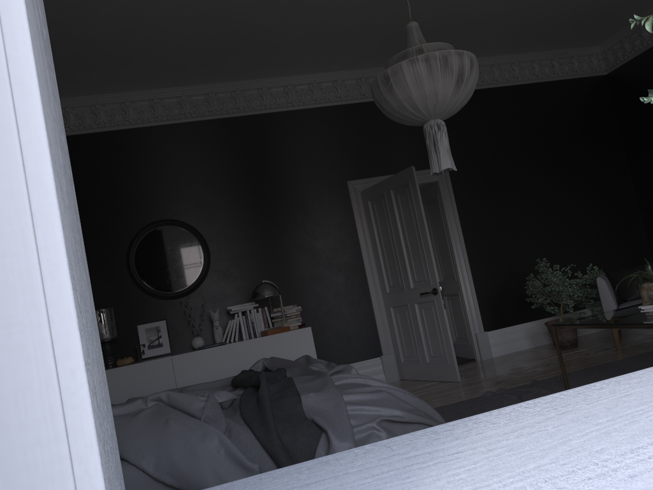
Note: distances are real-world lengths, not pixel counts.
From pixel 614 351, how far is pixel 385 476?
6.18 meters

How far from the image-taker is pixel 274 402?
112 inches

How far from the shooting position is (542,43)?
755 cm

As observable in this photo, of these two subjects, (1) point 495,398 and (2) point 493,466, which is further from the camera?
(1) point 495,398

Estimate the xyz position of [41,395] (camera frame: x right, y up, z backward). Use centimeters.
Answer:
(-22, -11, -44)

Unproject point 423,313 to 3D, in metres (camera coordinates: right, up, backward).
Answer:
(1.10, -0.64, -6.37)

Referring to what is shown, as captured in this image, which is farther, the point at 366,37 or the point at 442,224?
the point at 442,224

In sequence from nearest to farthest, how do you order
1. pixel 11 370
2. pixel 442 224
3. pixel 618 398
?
1. pixel 11 370
2. pixel 618 398
3. pixel 442 224

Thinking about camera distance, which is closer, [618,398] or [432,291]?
[618,398]

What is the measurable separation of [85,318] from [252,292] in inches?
244

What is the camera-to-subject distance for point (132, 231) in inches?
253

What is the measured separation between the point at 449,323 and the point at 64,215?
764cm

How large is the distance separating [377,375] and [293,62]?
383cm

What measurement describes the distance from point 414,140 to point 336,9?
2.27 m

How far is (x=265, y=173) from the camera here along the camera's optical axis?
6849 millimetres

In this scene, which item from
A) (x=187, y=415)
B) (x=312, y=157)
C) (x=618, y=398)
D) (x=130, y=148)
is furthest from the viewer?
(x=312, y=157)

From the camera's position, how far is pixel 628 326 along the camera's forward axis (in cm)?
383

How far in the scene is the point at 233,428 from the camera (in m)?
2.72

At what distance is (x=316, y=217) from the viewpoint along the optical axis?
6928 mm

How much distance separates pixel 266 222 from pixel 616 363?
4002 millimetres

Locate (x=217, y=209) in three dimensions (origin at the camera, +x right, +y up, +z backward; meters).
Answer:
(-1.28, 0.55, -6.66)

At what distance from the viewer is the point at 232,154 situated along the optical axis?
22.3 feet

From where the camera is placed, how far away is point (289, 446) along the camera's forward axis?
261cm
